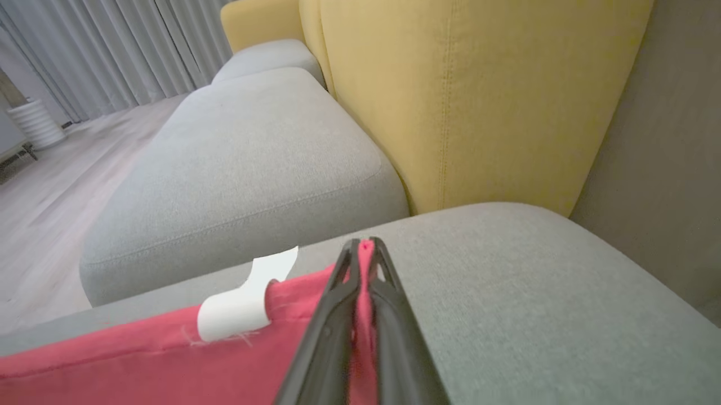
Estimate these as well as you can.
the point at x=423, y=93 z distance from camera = 37 cm
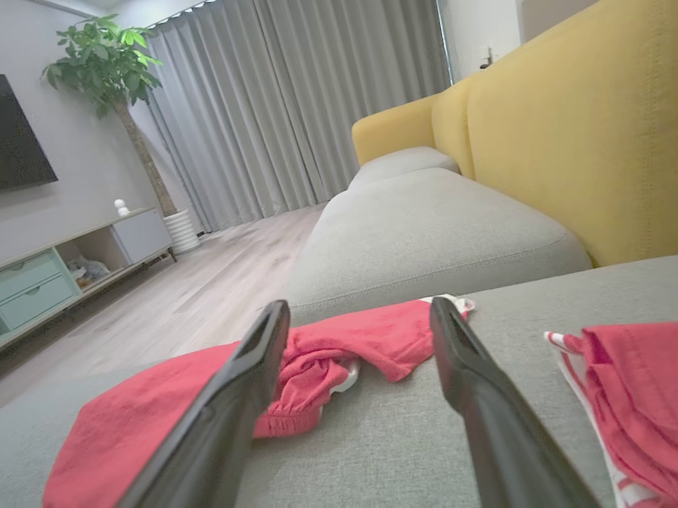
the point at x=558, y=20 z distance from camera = 118 cm
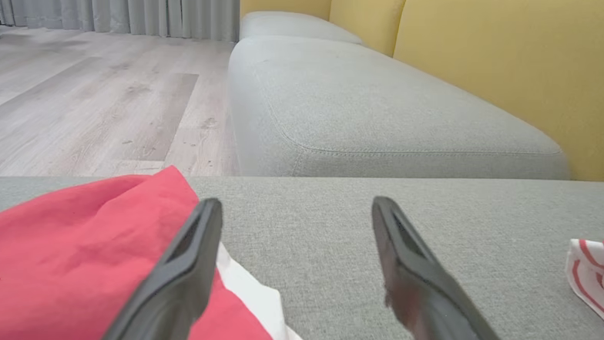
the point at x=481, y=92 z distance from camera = 102 cm
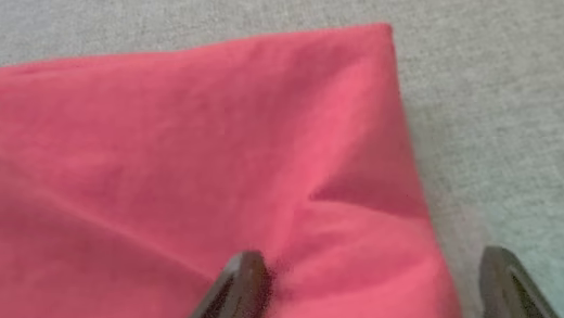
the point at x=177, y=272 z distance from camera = 11 cm
